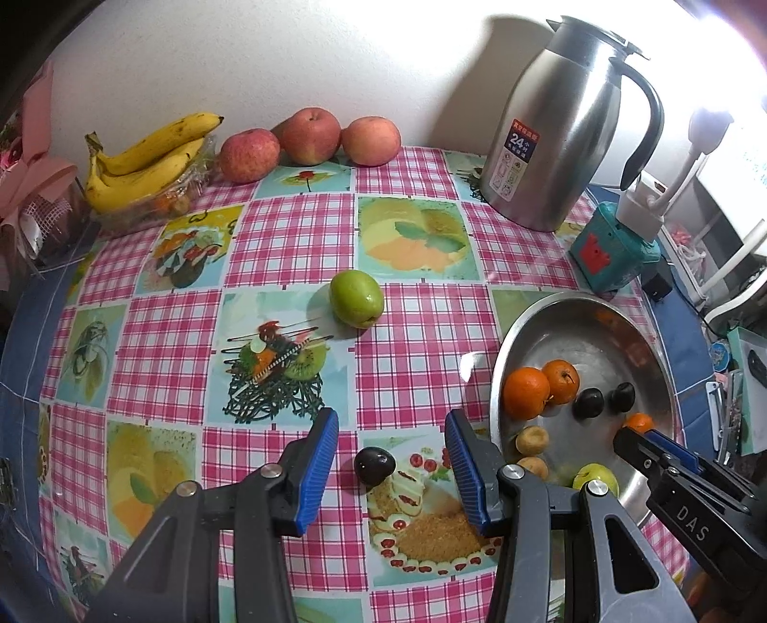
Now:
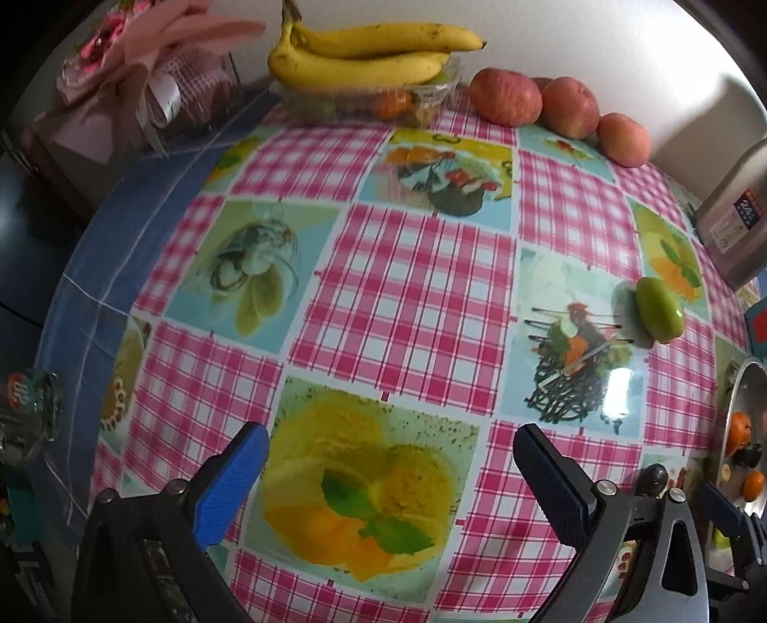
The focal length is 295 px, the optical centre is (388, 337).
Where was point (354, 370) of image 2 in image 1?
[133, 409]
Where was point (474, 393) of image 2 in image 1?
[190, 410]
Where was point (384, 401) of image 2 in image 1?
[146, 425]
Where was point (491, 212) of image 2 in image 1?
[208, 273]
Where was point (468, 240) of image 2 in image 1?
[189, 303]
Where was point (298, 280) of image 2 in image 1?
[109, 359]
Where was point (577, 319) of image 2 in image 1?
[266, 336]
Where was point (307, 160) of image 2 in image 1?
[114, 269]
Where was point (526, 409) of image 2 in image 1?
[224, 416]
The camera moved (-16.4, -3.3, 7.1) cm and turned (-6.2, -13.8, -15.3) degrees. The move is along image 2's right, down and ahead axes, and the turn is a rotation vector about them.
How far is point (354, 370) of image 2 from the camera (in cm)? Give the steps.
Same point in image 1: (133, 409)
Lens distortion: too large to triangulate
Depth: about 16.5 cm
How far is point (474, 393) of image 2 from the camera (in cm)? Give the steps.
Same point in image 1: (190, 410)
Lens distortion: too large to triangulate
Depth: about 15.9 cm
